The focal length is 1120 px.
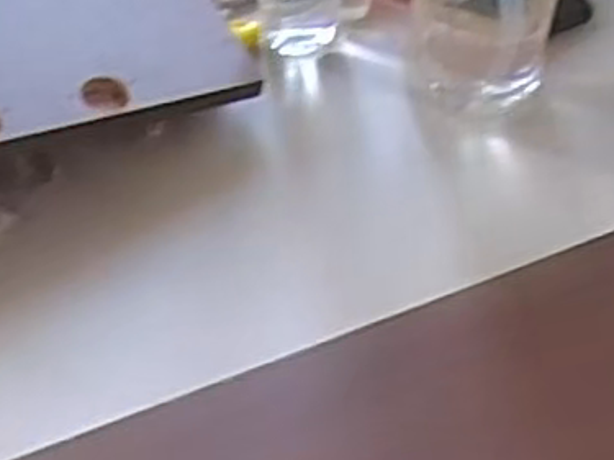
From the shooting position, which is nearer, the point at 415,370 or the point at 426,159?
the point at 415,370

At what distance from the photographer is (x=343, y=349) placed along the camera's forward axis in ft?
2.40

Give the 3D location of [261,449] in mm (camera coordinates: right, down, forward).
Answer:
(-30, 141, 724)

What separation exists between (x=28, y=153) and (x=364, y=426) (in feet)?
1.06

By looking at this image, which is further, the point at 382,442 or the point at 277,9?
the point at 277,9

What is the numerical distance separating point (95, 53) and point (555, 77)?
385 mm

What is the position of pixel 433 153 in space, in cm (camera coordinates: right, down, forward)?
(9.6, -5.9, 85.9)

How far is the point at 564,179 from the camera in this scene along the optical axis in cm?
85.8

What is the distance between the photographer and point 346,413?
727 mm

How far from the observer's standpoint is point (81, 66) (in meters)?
0.82

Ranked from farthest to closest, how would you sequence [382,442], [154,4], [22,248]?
[154,4] > [22,248] > [382,442]

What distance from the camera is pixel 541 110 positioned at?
88.8cm

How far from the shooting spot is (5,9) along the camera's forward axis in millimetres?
848

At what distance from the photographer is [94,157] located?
842mm

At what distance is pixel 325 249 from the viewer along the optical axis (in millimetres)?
815

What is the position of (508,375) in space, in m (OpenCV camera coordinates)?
(0.129, 0.093, 0.731)

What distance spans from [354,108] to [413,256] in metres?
0.15

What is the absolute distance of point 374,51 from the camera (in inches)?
37.44

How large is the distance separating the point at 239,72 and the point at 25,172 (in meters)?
0.18

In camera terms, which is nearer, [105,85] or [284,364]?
[284,364]

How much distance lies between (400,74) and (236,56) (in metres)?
0.14

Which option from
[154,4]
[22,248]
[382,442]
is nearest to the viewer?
[382,442]

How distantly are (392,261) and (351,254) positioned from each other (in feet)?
0.10
